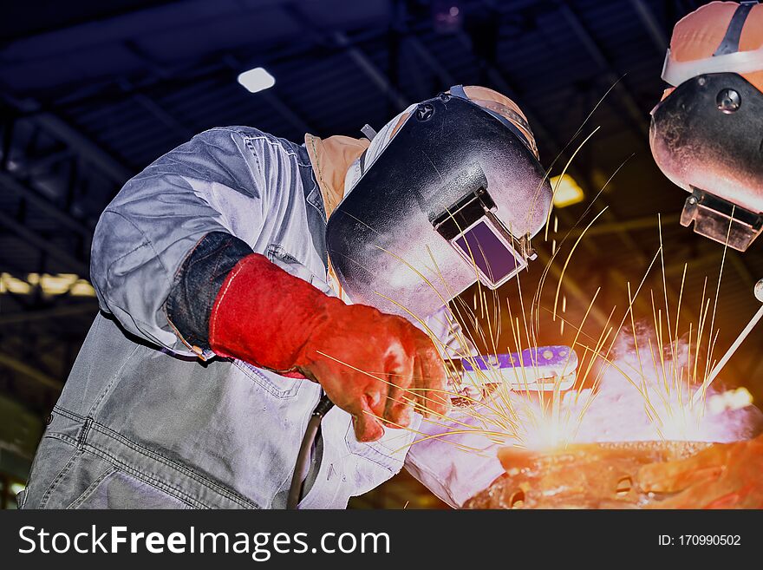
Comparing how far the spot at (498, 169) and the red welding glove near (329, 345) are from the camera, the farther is the spot at (498, 169).
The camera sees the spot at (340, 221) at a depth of 5 ft.
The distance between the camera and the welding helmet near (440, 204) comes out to 5 ft.
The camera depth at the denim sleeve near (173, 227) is 5 ft.
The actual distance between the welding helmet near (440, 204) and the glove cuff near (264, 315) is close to 1 ft.
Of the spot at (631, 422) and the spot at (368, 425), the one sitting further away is the spot at (631, 422).
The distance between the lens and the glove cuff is 5 ft.
